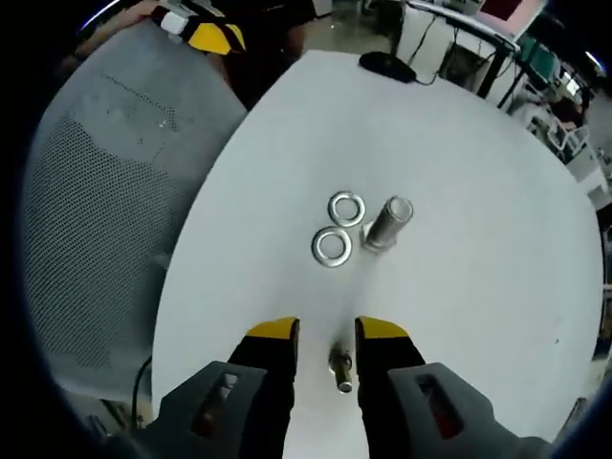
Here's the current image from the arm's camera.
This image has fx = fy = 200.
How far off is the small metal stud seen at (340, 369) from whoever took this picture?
Estimated at 11.6 centimeters.
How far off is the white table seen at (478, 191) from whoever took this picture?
Estimated at 19.8 centimeters.
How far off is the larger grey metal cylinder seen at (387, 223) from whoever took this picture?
Estimated at 12.8 centimeters.
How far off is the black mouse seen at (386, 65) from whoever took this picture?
Estimated at 25.8 centimeters.
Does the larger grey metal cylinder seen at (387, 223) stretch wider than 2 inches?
no
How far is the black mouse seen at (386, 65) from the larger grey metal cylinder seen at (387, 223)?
It's about 32.3 centimeters.
